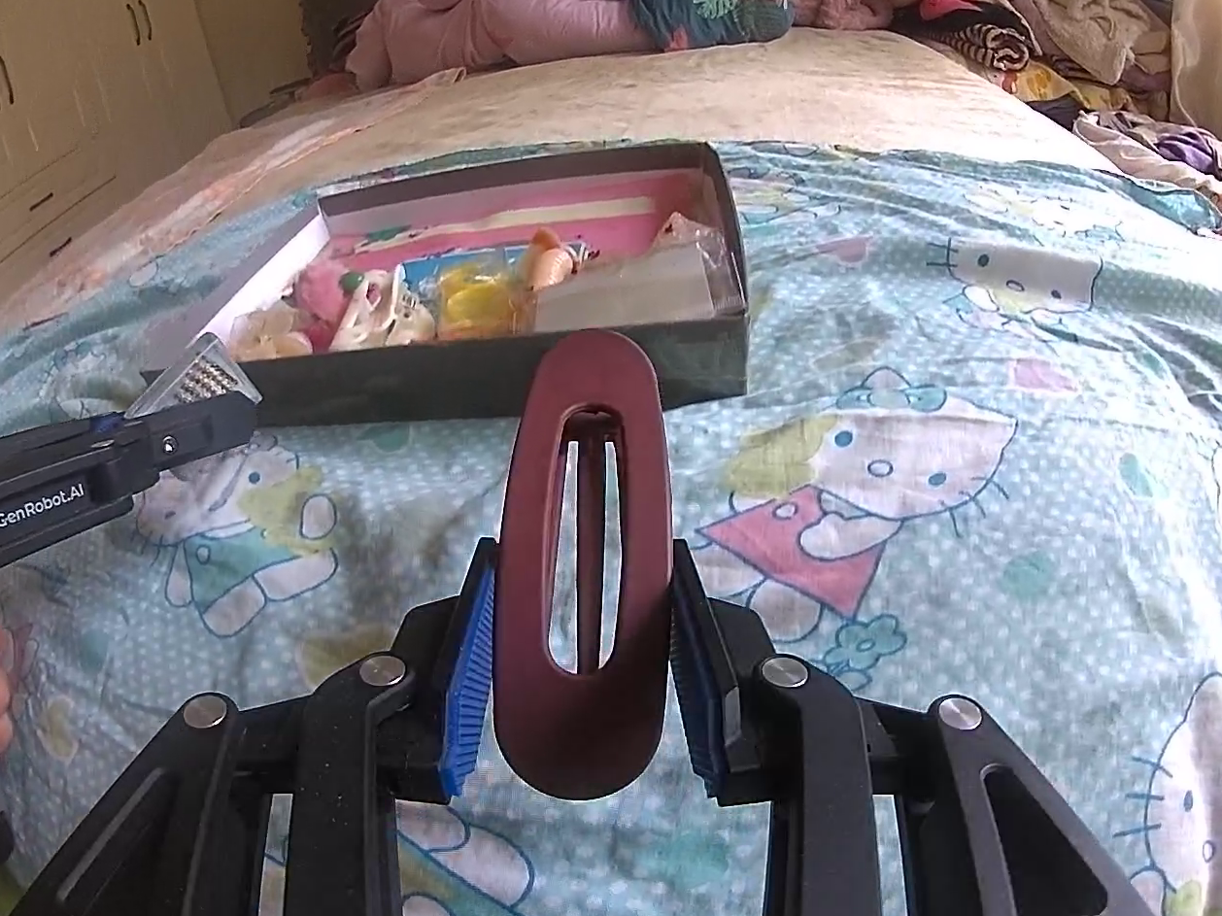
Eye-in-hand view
Which one is deeper in the image, the maroon oval slotted hair clip seen at column 578, row 734 or the light-blue cartoon-cat sheet seen at column 1036, row 458?
The light-blue cartoon-cat sheet
Determine the physical width of the maroon oval slotted hair clip seen at column 578, row 734. Answer in mm.
About 32 millimetres
